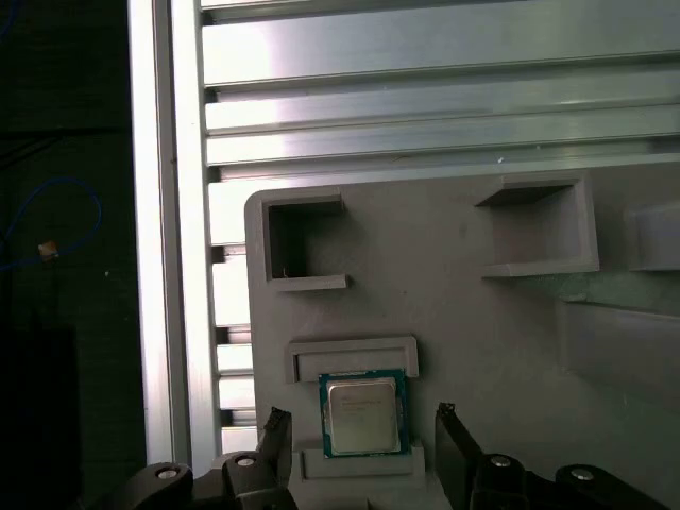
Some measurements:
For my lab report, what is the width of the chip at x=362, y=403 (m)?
0.035m.
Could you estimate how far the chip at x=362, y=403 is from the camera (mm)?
180mm.
